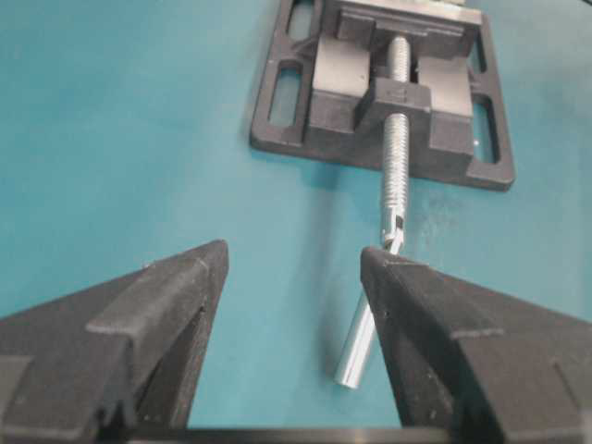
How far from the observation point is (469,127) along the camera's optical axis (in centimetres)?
34.3

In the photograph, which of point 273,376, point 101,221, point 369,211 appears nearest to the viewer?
point 273,376

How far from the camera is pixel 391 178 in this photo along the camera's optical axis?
0.941ft

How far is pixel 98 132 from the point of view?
338mm

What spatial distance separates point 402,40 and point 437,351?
30.8 centimetres

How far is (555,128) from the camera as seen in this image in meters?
0.391

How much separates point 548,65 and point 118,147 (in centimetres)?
31.5

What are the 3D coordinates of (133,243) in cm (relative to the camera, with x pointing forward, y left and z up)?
(29.6, 7.6, -1.3)

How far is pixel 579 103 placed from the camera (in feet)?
1.347

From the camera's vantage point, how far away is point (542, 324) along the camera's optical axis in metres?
0.086

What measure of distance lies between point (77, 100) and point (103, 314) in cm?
29.2

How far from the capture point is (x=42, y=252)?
28.7 cm

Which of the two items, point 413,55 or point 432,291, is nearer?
point 432,291

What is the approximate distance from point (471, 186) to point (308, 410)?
17.0cm

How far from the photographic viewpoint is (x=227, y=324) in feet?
0.905

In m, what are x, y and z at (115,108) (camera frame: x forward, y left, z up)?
(0.352, 0.102, 0.066)

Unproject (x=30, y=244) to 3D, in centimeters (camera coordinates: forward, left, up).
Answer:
(28.9, 12.5, -1.3)

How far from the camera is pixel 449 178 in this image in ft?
1.132

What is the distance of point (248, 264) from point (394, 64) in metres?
0.154

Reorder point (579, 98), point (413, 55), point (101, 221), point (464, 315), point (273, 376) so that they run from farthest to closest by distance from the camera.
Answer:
point (579, 98), point (413, 55), point (101, 221), point (273, 376), point (464, 315)

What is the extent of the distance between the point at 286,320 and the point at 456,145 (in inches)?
5.58

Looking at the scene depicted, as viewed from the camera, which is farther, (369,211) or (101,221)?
(369,211)

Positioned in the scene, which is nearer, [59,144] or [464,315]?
[464,315]
